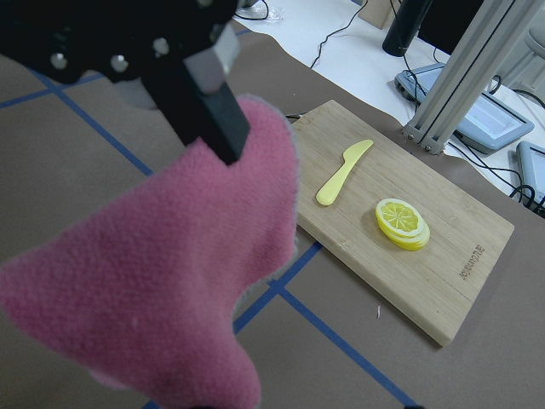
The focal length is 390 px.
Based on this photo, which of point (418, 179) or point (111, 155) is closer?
point (111, 155)

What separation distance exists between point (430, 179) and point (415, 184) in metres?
0.033

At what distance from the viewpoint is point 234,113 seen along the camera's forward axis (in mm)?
147

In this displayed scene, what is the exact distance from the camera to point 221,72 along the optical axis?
0.409ft

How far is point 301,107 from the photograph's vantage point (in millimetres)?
635

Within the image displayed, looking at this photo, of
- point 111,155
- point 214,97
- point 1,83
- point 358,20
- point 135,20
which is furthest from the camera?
point 358,20

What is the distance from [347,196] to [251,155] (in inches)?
13.89

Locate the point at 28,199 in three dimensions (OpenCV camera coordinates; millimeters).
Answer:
(-253, -4, 405)

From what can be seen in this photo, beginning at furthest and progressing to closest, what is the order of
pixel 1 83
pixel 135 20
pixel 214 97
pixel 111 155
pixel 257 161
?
pixel 1 83 > pixel 111 155 > pixel 257 161 > pixel 214 97 > pixel 135 20

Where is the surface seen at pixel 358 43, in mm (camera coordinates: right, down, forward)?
(238, -449, 1110)

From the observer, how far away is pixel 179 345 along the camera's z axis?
0.146m

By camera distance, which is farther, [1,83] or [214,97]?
[1,83]

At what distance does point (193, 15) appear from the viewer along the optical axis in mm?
112

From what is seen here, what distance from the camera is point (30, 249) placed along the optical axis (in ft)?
1.215

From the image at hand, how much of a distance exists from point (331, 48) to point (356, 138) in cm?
55.9

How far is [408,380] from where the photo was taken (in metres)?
0.373

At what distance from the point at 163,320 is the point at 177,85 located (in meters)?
0.081

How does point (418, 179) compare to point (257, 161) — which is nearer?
point (257, 161)

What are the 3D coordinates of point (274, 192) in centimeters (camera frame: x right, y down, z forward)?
(0.0, -0.5, 17.3)

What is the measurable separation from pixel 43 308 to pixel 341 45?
1.095 m

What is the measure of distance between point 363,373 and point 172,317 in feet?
0.922

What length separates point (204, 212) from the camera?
146mm

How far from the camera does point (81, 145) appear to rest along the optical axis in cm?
47.2
